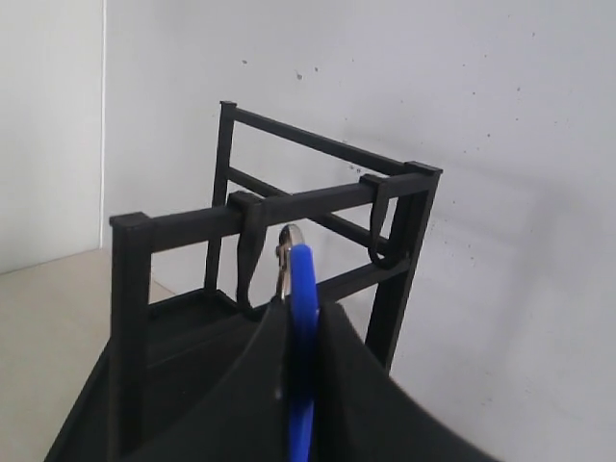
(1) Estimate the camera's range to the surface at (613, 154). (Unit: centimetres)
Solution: 41.1 cm
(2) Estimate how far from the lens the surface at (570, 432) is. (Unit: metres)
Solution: 0.471 m
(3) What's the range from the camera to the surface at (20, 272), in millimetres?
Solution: 824 mm
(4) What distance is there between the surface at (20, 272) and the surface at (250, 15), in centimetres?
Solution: 58.7 cm
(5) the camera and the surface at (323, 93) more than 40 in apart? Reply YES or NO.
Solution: NO
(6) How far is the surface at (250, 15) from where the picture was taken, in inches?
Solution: 24.8 in
